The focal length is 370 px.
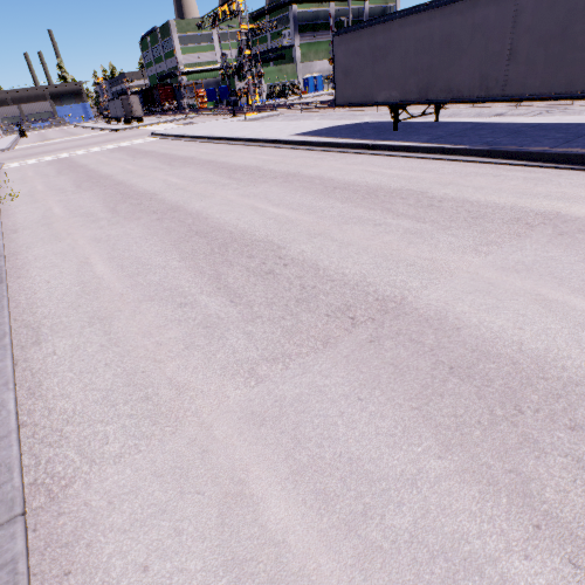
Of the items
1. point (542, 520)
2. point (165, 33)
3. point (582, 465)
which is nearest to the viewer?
point (542, 520)

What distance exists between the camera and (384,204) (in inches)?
305

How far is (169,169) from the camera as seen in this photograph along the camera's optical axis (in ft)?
48.5

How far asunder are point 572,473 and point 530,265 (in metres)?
3.10

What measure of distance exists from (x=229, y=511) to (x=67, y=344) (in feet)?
10.2

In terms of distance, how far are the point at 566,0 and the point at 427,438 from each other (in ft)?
36.6

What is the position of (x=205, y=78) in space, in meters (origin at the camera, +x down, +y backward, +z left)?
(-42.56, -73.16, 17.53)

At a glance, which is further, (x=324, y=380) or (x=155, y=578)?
(x=324, y=380)

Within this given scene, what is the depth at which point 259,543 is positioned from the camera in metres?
2.28

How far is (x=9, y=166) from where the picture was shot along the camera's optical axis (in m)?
23.3

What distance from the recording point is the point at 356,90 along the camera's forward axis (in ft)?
50.2

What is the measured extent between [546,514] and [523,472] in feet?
0.89

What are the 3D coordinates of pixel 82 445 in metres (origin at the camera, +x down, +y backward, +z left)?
(1.28, -3.03, 1.76)

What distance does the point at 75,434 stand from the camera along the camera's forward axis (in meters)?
3.14

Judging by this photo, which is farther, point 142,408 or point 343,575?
point 142,408

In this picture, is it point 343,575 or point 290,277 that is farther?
point 290,277

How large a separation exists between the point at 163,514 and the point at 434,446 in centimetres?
195

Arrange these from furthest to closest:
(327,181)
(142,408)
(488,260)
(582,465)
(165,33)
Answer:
1. (165,33)
2. (327,181)
3. (488,260)
4. (142,408)
5. (582,465)

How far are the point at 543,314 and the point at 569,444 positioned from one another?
66.5 inches

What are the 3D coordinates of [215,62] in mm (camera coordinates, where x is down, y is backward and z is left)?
(-45934, -73445, 15477)

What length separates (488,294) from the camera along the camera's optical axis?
445 centimetres

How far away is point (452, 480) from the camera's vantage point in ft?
8.35

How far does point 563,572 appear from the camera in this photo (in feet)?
6.77
